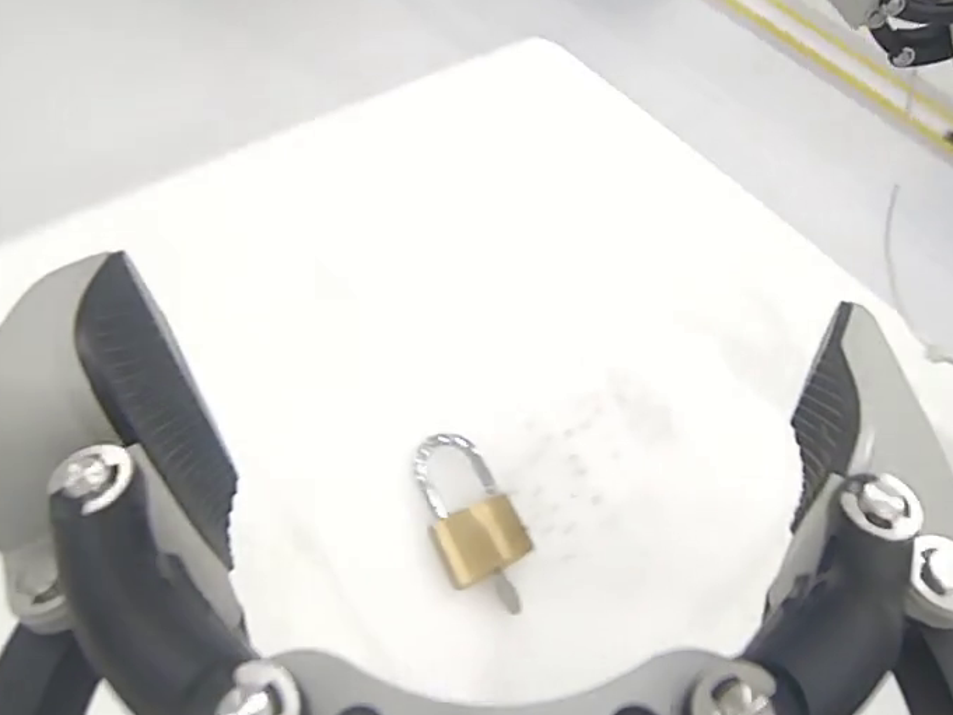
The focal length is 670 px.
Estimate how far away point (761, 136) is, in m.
2.172
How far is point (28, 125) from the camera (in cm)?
127.5
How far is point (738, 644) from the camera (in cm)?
35.6
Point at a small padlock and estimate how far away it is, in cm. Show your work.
Position in the image: (486, 536)
Endpoints: (429, 436), (517, 613)
Size in the image = sqrt((517 - 429)**2 + (613 - 436)**2) = 198 px
Actual size ~ 9.9 cm
Distance = focal length * actual size / size in the image = 670 * 9.9 / 198 = 33.5 cm
